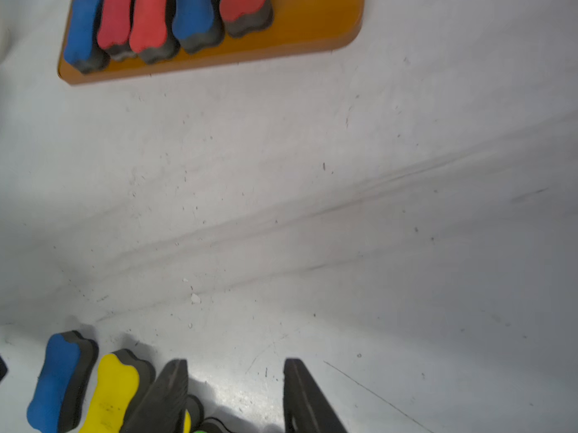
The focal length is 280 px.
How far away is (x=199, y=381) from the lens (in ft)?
0.627

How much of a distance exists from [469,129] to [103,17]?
301mm

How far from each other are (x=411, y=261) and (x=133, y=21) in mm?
273

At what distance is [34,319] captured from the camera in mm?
223

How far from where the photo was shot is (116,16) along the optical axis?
0.734ft

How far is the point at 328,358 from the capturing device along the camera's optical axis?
0.181 metres

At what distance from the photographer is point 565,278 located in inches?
6.76

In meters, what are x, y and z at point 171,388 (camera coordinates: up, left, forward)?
(-0.044, 0.033, 0.073)

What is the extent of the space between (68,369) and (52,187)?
0.165 metres

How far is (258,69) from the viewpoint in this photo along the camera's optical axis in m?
0.223

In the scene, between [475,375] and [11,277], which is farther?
[11,277]

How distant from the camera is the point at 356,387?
17.7cm

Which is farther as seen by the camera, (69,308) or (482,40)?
(69,308)

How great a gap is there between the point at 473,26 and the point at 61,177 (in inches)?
13.84

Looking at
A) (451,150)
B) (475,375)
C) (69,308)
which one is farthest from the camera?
(69,308)

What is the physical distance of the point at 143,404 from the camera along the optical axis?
67 millimetres

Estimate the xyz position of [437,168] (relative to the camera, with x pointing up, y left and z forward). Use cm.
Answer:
(2.7, -8.6, 19.0)

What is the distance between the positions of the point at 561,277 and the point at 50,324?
14.21 inches

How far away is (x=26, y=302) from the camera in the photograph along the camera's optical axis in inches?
8.97

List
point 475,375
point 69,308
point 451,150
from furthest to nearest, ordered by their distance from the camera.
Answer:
1. point 69,308
2. point 451,150
3. point 475,375

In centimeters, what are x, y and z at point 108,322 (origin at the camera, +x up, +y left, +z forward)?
(-8.3, 15.0, 21.0)

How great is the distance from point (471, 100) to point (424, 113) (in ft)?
0.082

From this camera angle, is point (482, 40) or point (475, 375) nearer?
point (475, 375)
